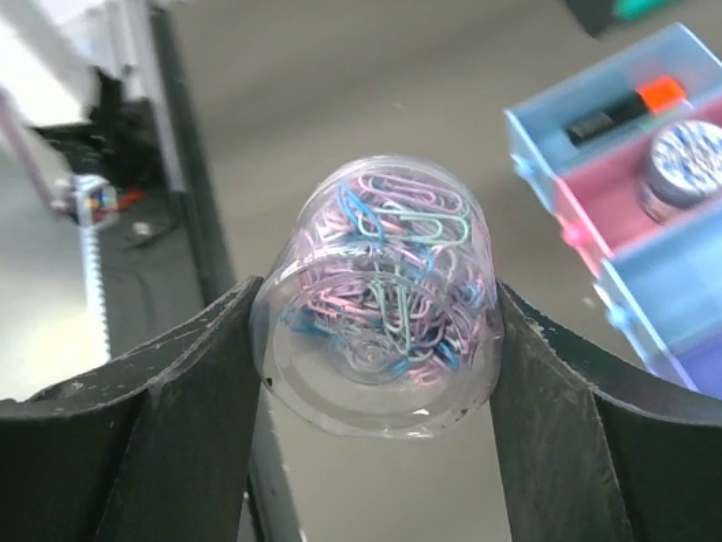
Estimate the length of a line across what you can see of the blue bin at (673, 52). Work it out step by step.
True size: about 18.4 cm
Edges: (516, 171), (702, 42)
Size in pixels = sqrt((702 - 516)^2 + (171 - 42)^2) = 226 px
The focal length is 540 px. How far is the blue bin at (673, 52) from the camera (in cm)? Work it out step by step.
Distance = focal length * true size / size in pixels = 540 * 18.4 / 226 = 44.0 cm
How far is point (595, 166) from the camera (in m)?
0.427
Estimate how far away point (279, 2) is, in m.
0.684
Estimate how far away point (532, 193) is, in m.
0.503
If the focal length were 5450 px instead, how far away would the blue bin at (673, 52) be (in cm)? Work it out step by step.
Distance = focal length * true size / size in pixels = 5450 * 18.4 / 226 = 443.7 cm
